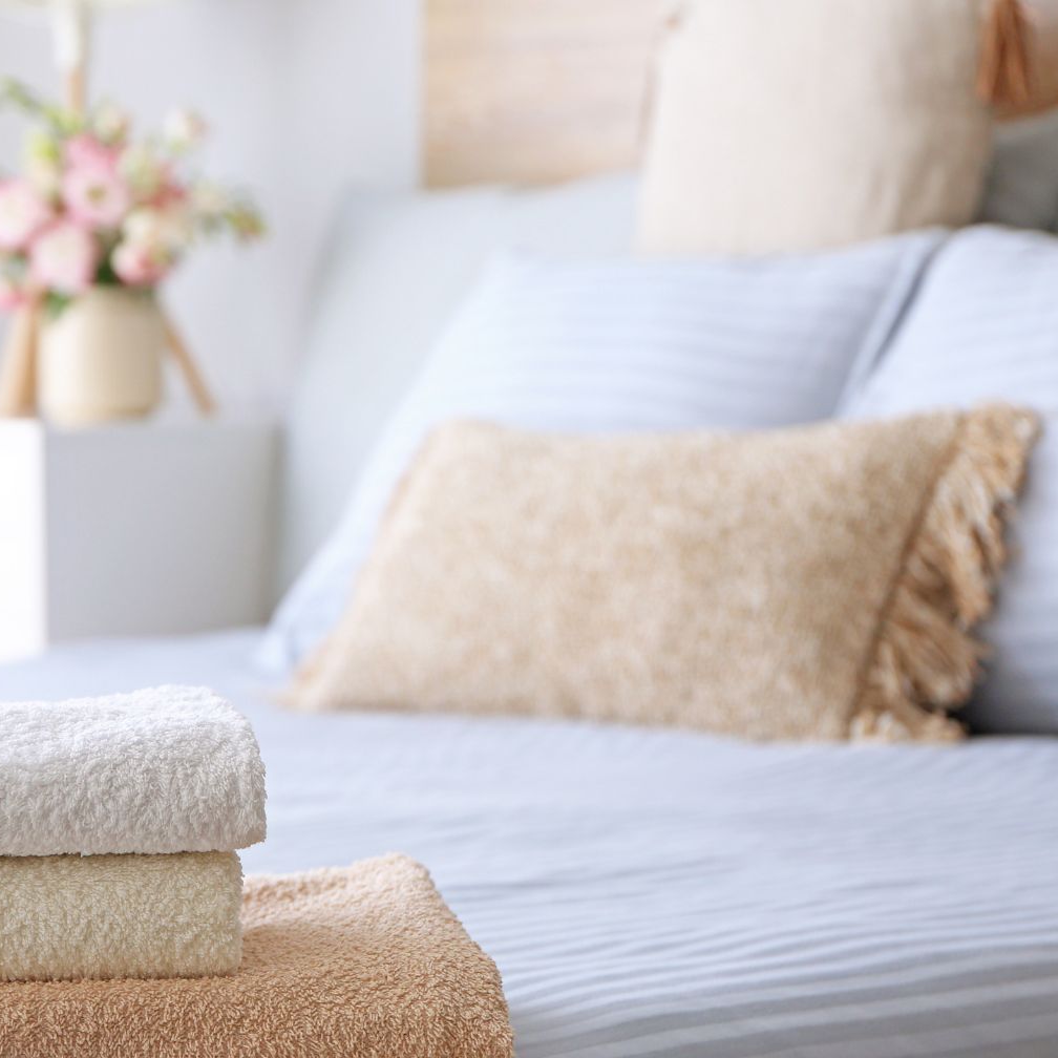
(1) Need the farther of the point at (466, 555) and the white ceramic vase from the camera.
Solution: The white ceramic vase.
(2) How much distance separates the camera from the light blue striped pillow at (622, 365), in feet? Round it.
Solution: About 8 ft.
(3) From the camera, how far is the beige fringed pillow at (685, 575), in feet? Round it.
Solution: About 7 ft.
